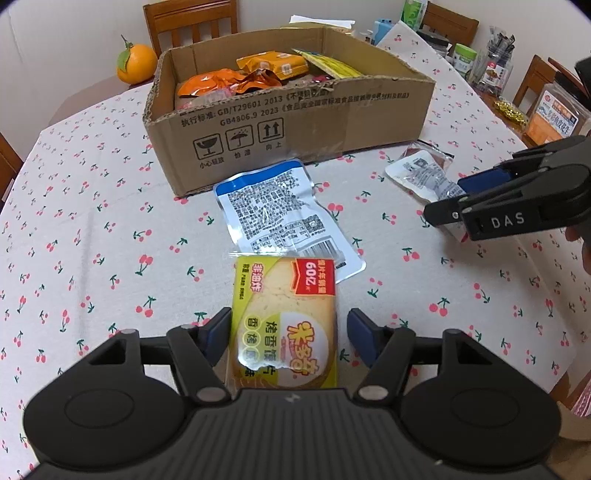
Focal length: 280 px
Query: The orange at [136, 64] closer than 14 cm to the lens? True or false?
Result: False
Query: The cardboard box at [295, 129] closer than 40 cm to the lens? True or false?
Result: True
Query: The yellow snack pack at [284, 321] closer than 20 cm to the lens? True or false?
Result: True
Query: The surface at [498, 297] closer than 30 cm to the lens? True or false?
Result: True
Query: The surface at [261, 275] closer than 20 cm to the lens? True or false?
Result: True
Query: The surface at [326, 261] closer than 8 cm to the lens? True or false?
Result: False
